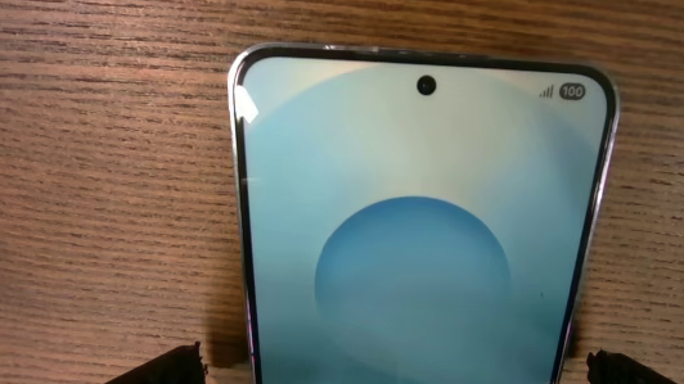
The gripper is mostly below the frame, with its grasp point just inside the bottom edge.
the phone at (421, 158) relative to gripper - right: 4 mm, then up: 47 mm, then forward: 11 mm
